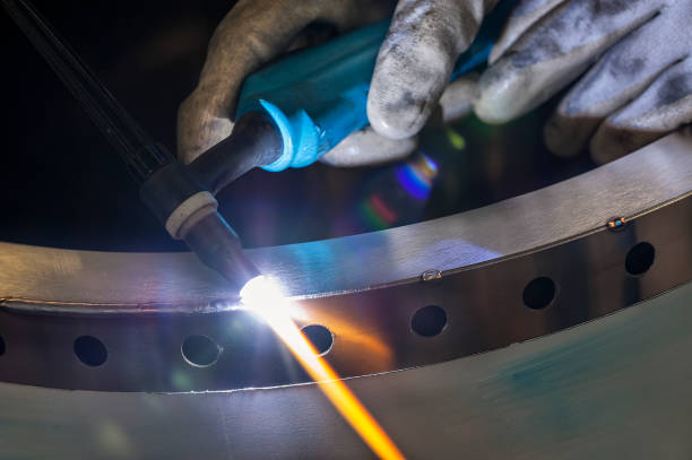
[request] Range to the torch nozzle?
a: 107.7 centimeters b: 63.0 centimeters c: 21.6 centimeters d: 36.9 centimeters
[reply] d
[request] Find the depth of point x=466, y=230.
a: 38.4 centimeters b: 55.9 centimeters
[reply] a
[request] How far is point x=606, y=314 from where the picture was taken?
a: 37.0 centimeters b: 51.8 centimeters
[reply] a
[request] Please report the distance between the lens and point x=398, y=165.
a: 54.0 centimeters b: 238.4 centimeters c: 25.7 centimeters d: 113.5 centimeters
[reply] a
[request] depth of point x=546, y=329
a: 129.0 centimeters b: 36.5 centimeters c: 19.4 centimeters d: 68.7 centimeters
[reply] b
